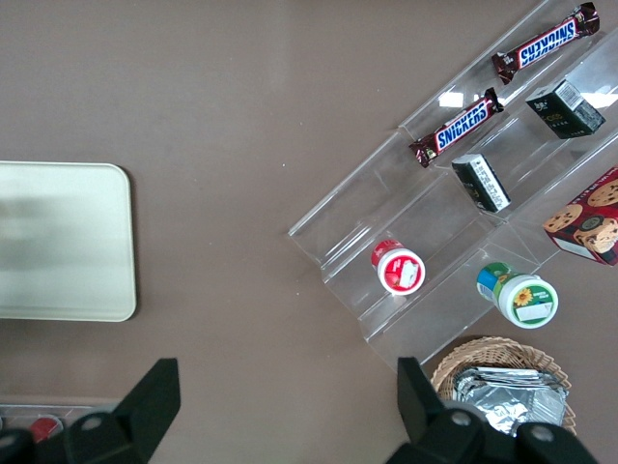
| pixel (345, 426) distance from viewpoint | 26 in |
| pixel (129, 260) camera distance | 24 in |
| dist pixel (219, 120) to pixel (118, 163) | 7 in |
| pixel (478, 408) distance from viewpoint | 24 in |
